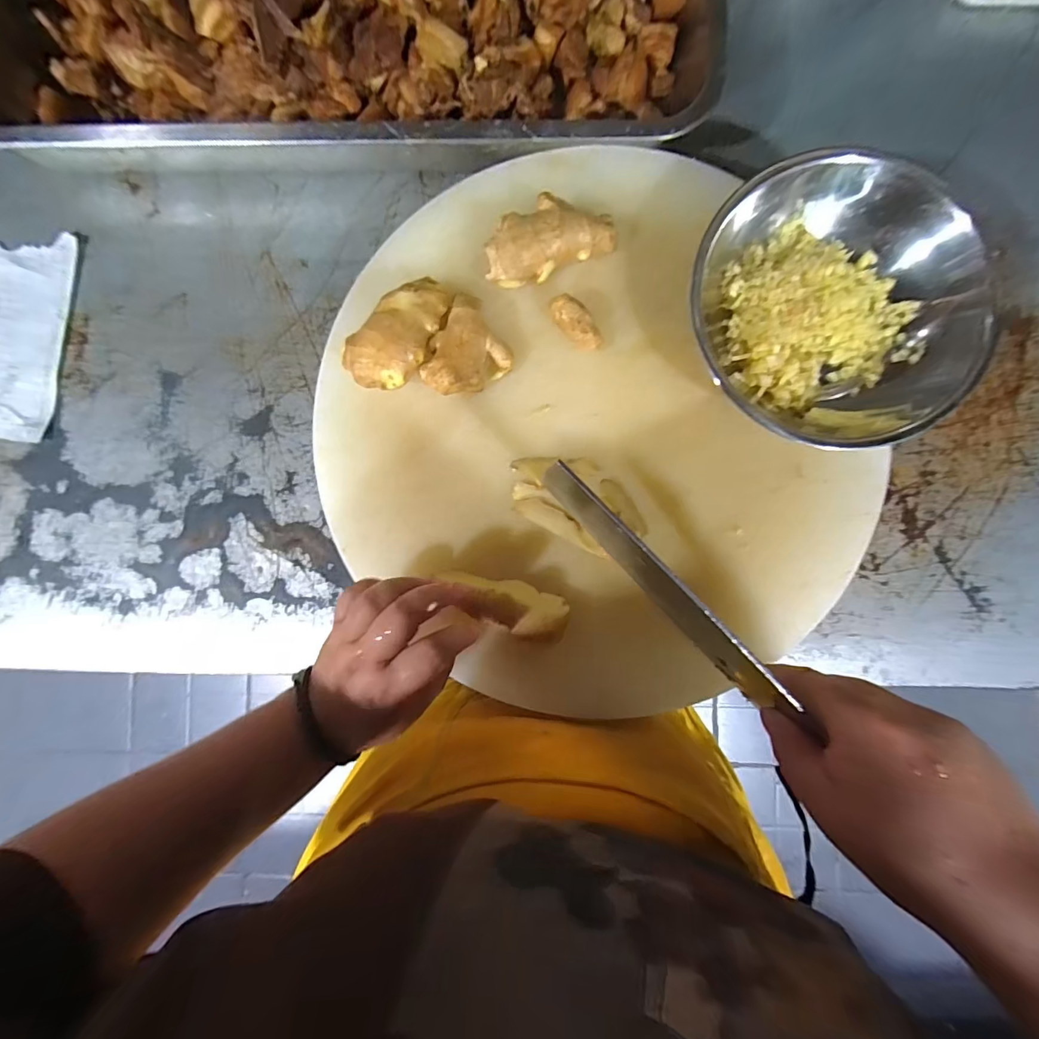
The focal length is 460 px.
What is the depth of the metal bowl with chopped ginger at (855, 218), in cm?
30.7
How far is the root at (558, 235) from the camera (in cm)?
32.9
